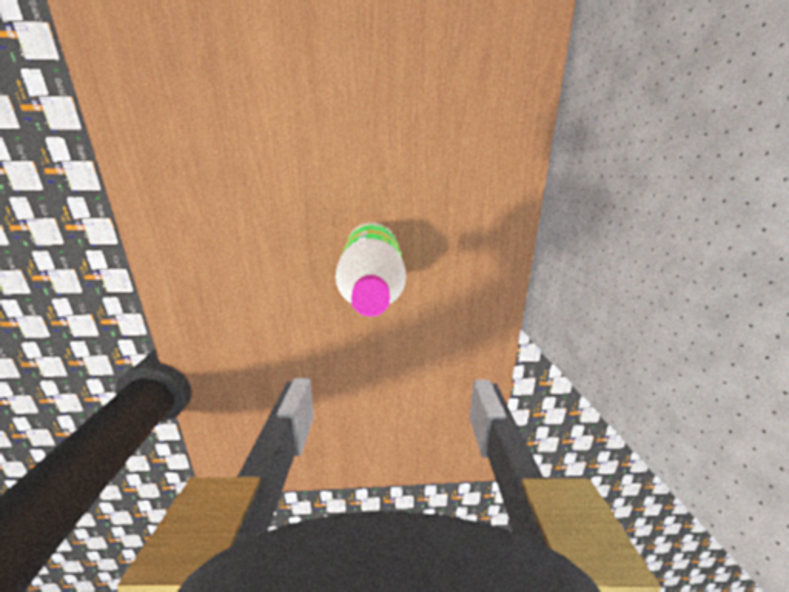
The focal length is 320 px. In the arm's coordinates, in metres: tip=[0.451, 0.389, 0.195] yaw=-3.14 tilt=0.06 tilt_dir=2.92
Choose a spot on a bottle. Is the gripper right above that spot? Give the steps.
Bottle: pixel (370, 262)
Spot straight below the gripper: (384, 296)
Offset right in the picture ~ -0.010 m
Offset up in the picture ~ 0.019 m
Picture right, in the arm's axes = (cos(yaw), sin(yaw)) = (cos(-3.14), sin(-3.14)) = (-1.000, -0.002)
Picture up, in the arm's axes = (-sin(yaw), cos(yaw)) = (0.002, -1.000)
Move = offset right * picture right + offset up * picture up = -0.010 * (-1.000, -0.002) + 0.019 * (0.002, -1.000) = (0.010, -0.019) m
Goal = tip + move = (0.451, 0.389) + (0.010, -0.019) = (0.461, 0.370) m
Distance to move = sqrt(0.010**2 + (-0.019)**2) = 0.021 m
Lined up (within 0.02 m)? 0.021 >= 0.02, so no
